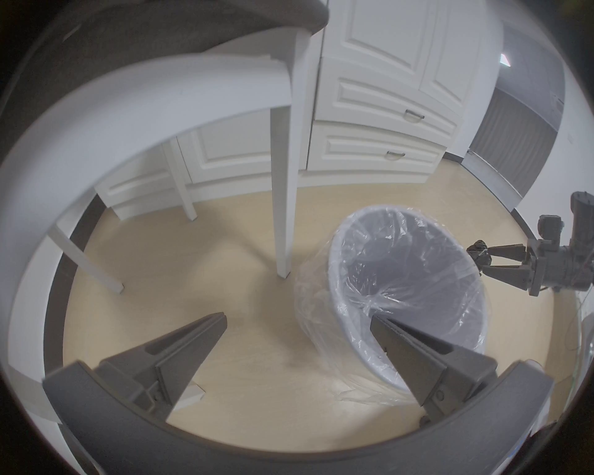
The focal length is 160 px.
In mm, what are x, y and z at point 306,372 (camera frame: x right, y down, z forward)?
(19, 266, 261)

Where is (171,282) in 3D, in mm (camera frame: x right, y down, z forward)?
(-330, 115, 349)

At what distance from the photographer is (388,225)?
0.718 ft

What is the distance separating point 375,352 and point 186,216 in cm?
62.4

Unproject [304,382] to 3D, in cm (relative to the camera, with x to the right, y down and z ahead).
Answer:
(1.5, 28.2, 24.8)

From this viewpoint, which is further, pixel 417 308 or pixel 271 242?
pixel 271 242

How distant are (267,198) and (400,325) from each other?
57.0 cm

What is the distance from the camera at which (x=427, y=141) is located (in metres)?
0.54

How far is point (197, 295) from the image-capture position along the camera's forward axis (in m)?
0.34

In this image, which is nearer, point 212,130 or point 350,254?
point 350,254

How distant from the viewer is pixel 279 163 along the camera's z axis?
0.549 feet

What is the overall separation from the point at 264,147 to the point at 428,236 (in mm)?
484

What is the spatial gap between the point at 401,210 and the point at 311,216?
1.123 feet

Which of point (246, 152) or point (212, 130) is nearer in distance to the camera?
point (212, 130)

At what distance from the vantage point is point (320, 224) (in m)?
0.51

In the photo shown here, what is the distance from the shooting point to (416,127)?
46.6 centimetres

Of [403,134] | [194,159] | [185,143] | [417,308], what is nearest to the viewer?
[417,308]

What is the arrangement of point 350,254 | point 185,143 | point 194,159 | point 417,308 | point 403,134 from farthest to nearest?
point 403,134, point 194,159, point 185,143, point 417,308, point 350,254

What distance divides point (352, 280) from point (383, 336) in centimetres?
19.6

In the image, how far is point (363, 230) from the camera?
0.658ft

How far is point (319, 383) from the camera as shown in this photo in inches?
9.73

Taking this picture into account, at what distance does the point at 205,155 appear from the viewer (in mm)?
415

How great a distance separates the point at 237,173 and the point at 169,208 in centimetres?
31.0
